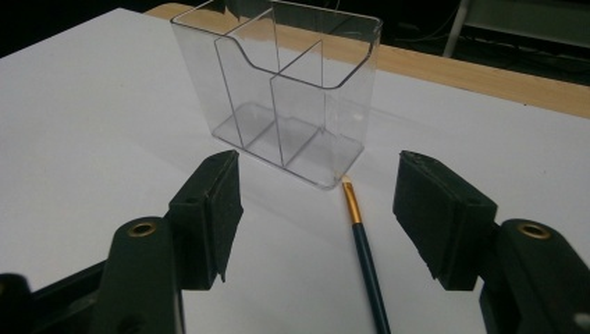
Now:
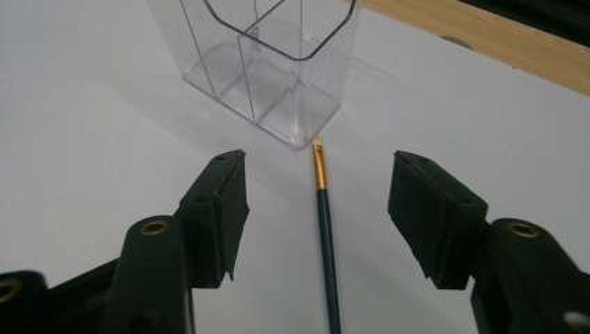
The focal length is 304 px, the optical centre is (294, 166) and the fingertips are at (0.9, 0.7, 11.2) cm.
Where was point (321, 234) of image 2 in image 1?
[363, 268]
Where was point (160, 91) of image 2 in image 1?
[191, 148]
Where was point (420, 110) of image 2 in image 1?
[444, 147]
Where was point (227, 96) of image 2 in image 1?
[254, 146]
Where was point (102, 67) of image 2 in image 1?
[137, 131]
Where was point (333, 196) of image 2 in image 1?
[369, 230]
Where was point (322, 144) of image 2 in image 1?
[351, 181]
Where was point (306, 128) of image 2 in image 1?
[334, 168]
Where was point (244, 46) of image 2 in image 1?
[276, 89]
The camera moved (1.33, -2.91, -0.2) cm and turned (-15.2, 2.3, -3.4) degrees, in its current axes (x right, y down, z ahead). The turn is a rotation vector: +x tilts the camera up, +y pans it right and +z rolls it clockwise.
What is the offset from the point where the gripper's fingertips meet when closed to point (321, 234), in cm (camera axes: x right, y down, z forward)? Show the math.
Same point in image 1: (363, 268)
Lens distortion: small
Corrected for the turn = (363, 268) rotated by (15.2, -2.3, 3.4) degrees = (344, 187)
Parallax in y = 187 - 234 = -47 px
Pixels from centre = 187 - 166 = 21 px
Depth = (focal length * move down - pixels from centre * move ahead) / parallax = (304 * (-2.91) - 21 * (-0.2)) / (-47) = (-884.64 - (-4.2)) / (-47) = -880.44 / (-47) = 18.7 cm
Right of the camera = (x - centre x) * depth / focal length = (321 - 294) * 18.7 / 304 = 1.7 cm
Down from the camera = (y - centre y) * depth / focal length = (234 - 166) * 18.7 / 304 = 4.2 cm
From the fingertips = (right, down, depth) - fingertips = (1.7, 4.2, 18.7) - (0.9, 0.7, 11.2) = (0.8, 3.5, 7.5) cm
Between the fingers? no
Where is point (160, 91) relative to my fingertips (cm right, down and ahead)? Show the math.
Same point in image 1: (191, 148)
Lens distortion: small
Corrected for the turn = (191, 148) rotated by (15.2, -2.3, 3.4) degrees = (175, 56)
Parallax in y = 56 - 91 = -35 px
Pixels from centre = 56 - 166 = -110 px
Depth = (focal length * move down - pixels from centre * move ahead) / parallax = (304 * (-2.91) - (-110) * (-0.2)) / (-35) = (-884.64 - 22) / (-35) = -906.64 / (-35) = 25.9 cm
Right of the camera = (x - centre x) * depth / focal length = (160 - 294) * 25.9 / 304 = -11.4 cm
Down from the camera = (y - centre y) * depth / focal length = (91 - 166) * 25.9 / 304 = -6.4 cm
From the fingertips = (right, down, depth) - fingertips = (-11.4, -6.4, 25.9) - (0.9, 0.7, 11.2) = (-12.3, -7.1, 14.7) cm
Between the fingers? no
